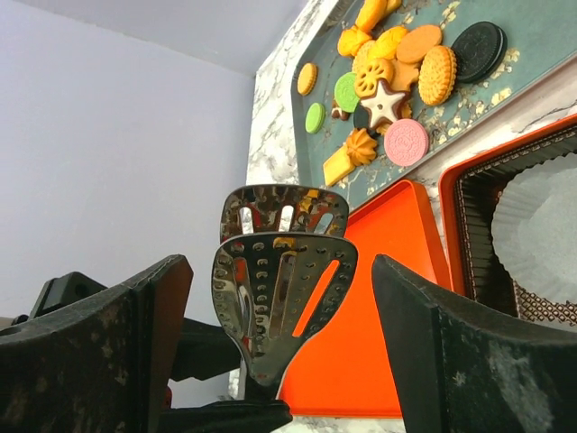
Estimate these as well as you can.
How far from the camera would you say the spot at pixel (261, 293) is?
0.114 m
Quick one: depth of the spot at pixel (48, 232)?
0.632 m
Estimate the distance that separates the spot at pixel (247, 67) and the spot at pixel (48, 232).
0.552 m
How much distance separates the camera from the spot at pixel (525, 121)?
0.255 m
